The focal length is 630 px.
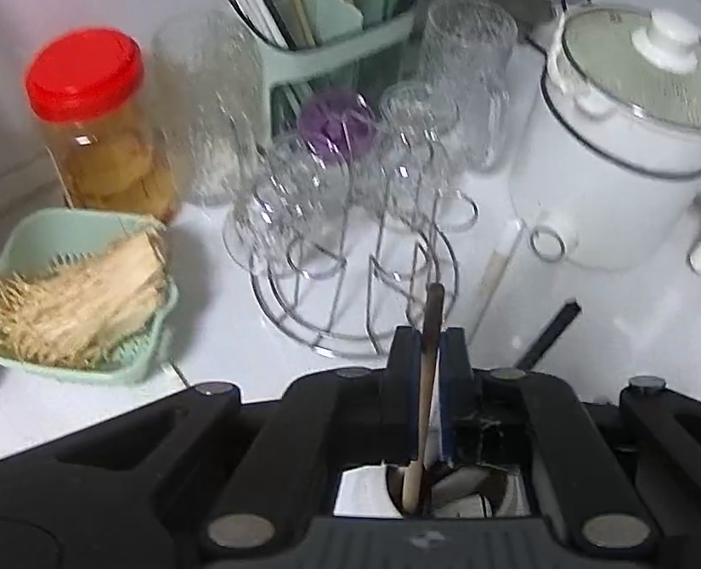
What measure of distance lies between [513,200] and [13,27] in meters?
0.460

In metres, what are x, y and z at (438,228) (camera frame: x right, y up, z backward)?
(0.076, 0.049, -0.554)

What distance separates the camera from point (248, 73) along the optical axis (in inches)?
18.58

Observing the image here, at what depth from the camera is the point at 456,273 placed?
0.527m

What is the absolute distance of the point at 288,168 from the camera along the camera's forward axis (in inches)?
16.61

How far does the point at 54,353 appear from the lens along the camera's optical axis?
406 mm

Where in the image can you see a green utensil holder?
(338, 26)

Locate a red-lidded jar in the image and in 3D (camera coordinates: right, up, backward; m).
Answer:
[101,128], at (-0.179, 0.104, -0.418)

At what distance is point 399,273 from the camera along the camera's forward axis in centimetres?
52.7

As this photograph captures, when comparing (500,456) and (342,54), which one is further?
(342,54)

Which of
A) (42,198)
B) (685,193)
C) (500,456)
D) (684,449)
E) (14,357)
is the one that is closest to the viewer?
(684,449)

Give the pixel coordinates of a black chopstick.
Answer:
(551, 332)

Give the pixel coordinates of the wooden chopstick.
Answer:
(429, 366)

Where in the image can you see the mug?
(398, 489)

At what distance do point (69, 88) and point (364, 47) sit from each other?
0.798 ft

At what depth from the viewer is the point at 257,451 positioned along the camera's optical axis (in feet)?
0.266

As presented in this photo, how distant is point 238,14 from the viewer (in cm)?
47.0

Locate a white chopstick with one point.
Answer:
(495, 273)

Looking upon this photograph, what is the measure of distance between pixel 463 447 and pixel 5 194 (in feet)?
1.756

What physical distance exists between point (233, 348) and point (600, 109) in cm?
32.1

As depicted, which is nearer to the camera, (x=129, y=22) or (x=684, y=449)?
(x=684, y=449)

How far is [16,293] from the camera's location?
0.421 m

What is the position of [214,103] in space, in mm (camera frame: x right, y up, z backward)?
(-104, 133, -458)
